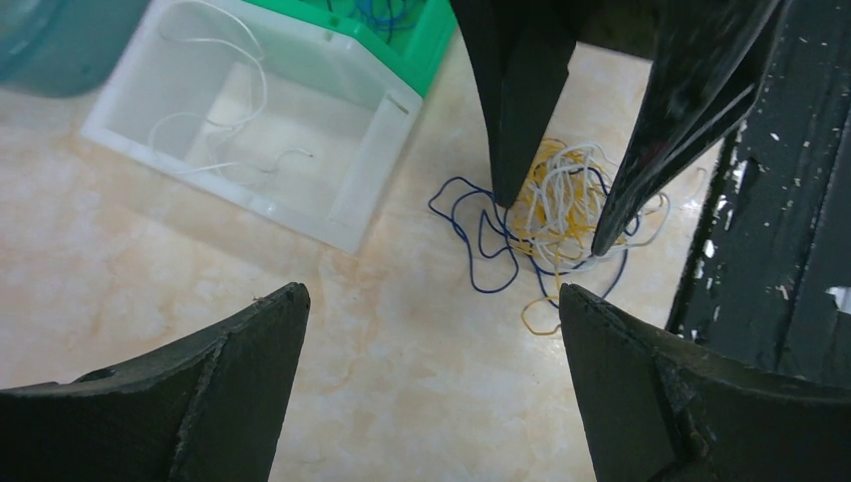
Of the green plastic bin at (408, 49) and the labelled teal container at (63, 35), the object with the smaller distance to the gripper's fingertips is the green plastic bin.
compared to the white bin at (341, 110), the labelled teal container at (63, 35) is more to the left in this shot.
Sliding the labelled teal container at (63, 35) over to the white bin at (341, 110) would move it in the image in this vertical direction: down.
